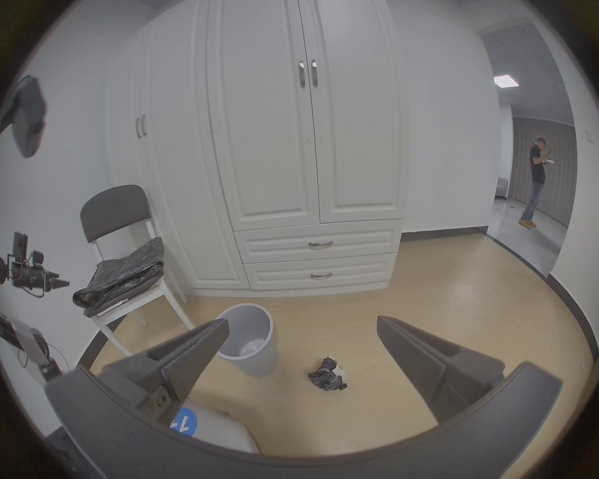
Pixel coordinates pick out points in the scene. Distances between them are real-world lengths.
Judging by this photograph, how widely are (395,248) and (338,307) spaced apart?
1.409 feet

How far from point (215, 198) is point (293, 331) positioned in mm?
713

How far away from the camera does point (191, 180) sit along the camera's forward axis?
1.999 ft

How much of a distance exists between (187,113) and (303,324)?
1.094 meters

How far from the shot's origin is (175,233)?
2.408 ft

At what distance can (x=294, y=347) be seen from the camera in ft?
2.090

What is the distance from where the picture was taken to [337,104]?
47.3 centimetres

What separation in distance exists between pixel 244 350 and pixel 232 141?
2.919ft

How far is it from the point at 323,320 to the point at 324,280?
0.205 metres

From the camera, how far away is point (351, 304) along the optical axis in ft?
2.687

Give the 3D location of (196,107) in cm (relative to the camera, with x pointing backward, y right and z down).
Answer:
(-46.5, -41.6, -53.9)

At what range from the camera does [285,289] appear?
34.87 inches

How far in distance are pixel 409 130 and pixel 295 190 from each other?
537 mm

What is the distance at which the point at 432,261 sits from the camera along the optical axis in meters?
1.036

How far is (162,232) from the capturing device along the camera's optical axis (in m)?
0.735

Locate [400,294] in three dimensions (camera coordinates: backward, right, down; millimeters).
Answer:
(-822, 592, 319)

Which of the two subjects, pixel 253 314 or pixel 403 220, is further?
pixel 403 220

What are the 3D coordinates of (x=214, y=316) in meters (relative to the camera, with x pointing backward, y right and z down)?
(-0.809, -0.487, 0.439)

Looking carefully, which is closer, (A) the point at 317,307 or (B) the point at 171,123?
(B) the point at 171,123

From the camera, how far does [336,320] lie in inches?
29.34

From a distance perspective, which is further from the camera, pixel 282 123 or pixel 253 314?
pixel 253 314
